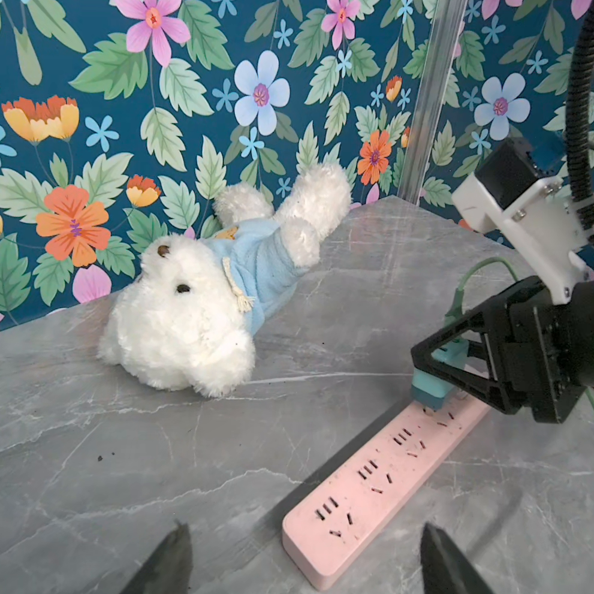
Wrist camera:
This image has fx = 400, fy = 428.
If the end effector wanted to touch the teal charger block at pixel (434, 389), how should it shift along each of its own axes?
Right 92 mm, down 95 mm, forward 190 mm.
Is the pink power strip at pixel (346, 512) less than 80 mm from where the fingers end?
Nope.
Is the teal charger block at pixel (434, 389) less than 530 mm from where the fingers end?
Yep.
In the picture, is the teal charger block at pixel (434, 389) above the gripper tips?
Yep.
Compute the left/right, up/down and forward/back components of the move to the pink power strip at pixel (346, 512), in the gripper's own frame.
Right 22 mm, down 139 mm, forward 123 mm.
